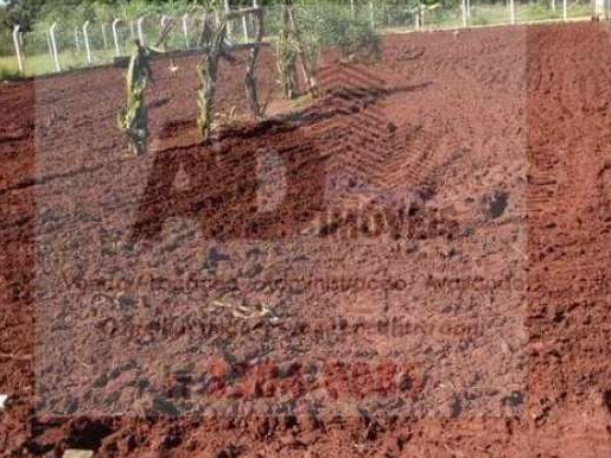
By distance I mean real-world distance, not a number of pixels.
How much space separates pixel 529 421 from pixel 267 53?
21078 mm

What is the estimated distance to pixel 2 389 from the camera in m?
4.49

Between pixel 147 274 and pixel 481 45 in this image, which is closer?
pixel 147 274

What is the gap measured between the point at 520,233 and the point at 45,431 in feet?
12.7

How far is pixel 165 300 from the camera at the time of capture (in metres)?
5.52

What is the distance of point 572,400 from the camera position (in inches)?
164

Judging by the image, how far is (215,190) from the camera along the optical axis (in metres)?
8.47

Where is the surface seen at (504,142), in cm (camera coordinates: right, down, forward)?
(223, -96, 991)

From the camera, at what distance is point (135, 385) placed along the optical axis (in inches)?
174

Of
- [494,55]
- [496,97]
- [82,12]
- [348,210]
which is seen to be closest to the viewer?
[348,210]

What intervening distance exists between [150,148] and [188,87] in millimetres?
7462

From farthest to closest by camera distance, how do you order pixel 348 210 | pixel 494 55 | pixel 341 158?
pixel 494 55
pixel 341 158
pixel 348 210

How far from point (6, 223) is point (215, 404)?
4034mm

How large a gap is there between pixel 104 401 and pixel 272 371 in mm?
842

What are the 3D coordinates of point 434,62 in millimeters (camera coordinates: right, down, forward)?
(3060, -3945, 20941)

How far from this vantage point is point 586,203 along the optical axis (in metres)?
7.24

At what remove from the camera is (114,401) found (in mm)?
4286

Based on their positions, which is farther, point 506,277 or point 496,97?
point 496,97

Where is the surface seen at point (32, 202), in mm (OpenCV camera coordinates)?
(-2561, -250, 8257)

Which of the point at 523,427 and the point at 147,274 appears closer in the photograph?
the point at 523,427

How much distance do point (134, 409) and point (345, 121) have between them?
28.0ft

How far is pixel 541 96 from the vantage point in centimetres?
1358

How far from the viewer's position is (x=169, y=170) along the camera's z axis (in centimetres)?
950
